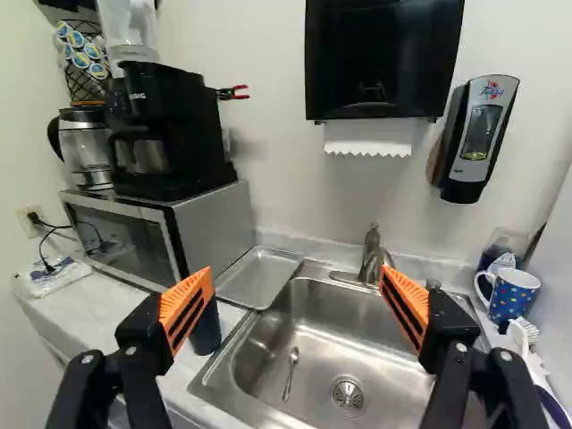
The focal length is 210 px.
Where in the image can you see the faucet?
(371,255)

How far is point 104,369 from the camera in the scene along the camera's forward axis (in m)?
0.100

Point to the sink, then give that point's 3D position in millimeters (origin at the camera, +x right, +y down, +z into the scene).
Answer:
(309, 348), at (49, 405, 703)

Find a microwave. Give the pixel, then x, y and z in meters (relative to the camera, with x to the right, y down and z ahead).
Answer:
[169,237], at (-0.300, 0.028, 0.508)

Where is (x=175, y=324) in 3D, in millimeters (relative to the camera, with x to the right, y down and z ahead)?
(-71, 59, 127)

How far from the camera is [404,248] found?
2.337ft

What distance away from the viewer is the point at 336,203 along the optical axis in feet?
2.438

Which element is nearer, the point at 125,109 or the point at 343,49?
the point at 343,49

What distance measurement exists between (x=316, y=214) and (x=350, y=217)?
0.123 metres

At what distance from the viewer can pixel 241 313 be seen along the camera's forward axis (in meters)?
0.589

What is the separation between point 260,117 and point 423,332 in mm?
765

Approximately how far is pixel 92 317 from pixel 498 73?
1.193 meters

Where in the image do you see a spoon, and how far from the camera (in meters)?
(291,373), 0.641 meters

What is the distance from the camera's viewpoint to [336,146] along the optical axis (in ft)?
1.635

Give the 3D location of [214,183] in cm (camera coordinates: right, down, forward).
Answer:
(-24.5, -12.7, 64.5)

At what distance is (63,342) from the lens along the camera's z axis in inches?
19.90

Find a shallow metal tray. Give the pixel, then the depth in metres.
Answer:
[258,277], 0.721 metres

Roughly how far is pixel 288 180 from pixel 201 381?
2.025 ft

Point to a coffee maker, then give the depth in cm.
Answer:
(165, 133), 54.0 cm

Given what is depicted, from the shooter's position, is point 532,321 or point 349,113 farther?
point 532,321

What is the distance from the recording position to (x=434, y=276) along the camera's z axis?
2.226ft

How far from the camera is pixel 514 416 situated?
76 millimetres

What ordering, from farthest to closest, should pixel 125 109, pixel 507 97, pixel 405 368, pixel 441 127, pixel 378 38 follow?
pixel 405 368 → pixel 441 127 → pixel 125 109 → pixel 507 97 → pixel 378 38
